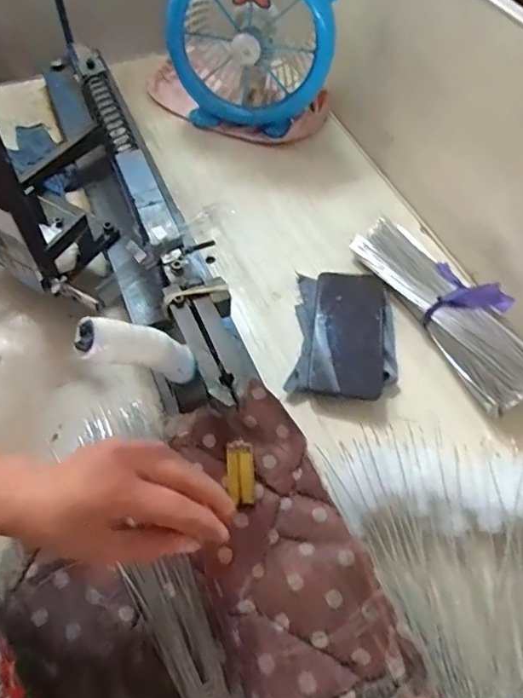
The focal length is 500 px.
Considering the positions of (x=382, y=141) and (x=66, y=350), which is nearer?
(x=66, y=350)

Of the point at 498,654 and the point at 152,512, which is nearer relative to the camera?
the point at 152,512

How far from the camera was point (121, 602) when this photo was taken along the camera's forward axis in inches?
17.13

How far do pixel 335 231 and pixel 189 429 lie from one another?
351 mm

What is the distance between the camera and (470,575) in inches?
18.62

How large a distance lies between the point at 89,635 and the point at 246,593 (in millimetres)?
132

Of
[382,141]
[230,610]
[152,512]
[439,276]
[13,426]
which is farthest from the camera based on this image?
[382,141]

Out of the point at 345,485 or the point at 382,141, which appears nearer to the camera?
the point at 345,485

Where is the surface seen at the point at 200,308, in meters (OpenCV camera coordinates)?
(-0.049, -0.033, 0.401)

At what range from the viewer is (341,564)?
40.9cm

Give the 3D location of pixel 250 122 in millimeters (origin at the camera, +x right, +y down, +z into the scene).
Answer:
(-17, -353, 754)

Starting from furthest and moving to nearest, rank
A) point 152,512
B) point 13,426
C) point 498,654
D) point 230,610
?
point 13,426 → point 498,654 → point 230,610 → point 152,512

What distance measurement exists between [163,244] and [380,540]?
32.6 cm

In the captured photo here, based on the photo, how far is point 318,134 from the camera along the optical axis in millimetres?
763

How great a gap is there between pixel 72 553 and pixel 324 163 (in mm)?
622

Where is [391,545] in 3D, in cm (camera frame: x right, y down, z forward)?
(11.3, 17.0, 46.5)

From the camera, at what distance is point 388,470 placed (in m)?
0.469

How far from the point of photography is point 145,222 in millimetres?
444

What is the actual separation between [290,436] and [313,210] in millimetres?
361

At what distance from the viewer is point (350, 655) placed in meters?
0.388

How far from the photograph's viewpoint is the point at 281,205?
2.267 feet

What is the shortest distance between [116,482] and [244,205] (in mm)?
467

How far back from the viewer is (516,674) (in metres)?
0.441
